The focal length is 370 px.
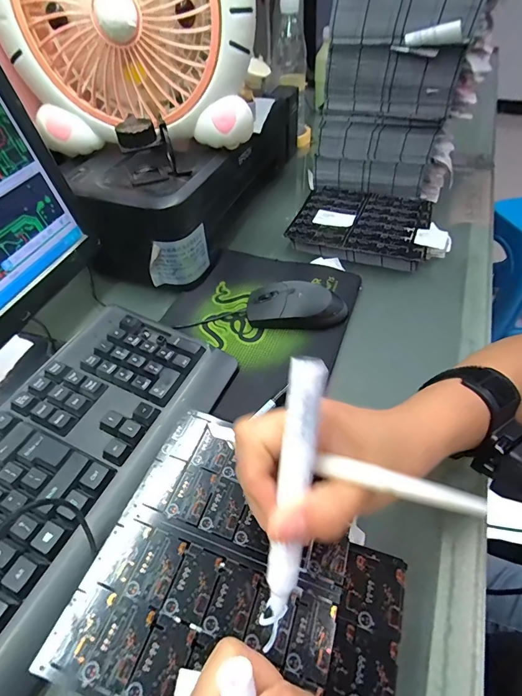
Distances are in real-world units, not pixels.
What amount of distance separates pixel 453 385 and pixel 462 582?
13.9 cm

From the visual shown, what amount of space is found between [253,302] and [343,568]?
27.9 centimetres

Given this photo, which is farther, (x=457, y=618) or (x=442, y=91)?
(x=442, y=91)

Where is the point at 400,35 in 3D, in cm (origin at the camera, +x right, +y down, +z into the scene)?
(16.8, -37.5, 44.3)

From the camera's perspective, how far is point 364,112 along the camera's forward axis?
52.6 centimetres

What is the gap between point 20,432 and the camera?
0.31 m

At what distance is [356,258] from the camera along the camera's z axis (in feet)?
1.65

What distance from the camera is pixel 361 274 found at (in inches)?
18.88

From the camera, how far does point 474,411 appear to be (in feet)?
0.82

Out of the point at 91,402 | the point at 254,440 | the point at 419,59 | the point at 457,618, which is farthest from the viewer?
the point at 419,59

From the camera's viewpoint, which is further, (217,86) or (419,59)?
(419,59)

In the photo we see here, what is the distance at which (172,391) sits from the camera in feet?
1.12

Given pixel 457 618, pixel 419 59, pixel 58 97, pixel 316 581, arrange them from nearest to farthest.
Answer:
pixel 316 581
pixel 457 618
pixel 58 97
pixel 419 59

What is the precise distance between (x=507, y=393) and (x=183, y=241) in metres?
0.35

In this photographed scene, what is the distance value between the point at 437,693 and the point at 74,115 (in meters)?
0.60

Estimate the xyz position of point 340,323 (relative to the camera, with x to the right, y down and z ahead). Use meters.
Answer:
(0.093, -0.029, 0.433)

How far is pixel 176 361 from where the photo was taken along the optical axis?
0.36m

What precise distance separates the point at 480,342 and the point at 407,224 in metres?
0.21

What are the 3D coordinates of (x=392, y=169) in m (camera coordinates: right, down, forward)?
(0.204, -0.277, 0.572)

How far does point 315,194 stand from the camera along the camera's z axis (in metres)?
0.59

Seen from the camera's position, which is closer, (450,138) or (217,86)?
(217,86)

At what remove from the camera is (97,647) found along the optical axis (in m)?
0.19

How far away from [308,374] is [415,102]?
52.3 centimetres
